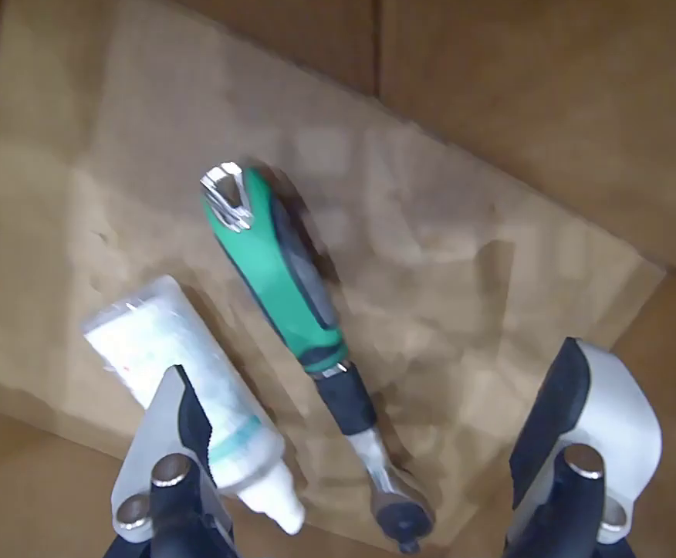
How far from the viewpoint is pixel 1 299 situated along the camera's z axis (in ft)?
0.623

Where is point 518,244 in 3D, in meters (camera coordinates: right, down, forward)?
(0.076, -0.014, 0.152)

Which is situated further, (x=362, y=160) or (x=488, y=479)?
(x=488, y=479)

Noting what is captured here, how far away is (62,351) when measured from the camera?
0.196m

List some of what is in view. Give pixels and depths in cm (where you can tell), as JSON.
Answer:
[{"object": "green-handled ratchet wrench", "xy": [291, 291], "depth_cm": 14.5}, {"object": "white tube", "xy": [190, 370]}, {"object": "box floor", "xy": [172, 114], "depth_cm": 15.3}]

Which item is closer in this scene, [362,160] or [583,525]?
[583,525]

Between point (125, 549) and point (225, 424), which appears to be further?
point (225, 424)

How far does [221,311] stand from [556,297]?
0.500ft

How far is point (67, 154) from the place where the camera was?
0.163 m

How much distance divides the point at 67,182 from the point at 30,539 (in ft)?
0.520

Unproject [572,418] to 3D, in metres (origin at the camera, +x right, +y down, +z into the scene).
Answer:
(0.050, 0.030, 0.071)

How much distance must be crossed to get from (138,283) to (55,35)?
97mm

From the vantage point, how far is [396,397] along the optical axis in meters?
0.181

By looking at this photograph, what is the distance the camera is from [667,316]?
14.1 cm

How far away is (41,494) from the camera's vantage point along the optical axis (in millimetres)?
184

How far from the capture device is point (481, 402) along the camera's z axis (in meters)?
0.176

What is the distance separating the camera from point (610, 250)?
0.486 ft

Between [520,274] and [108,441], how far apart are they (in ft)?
0.766
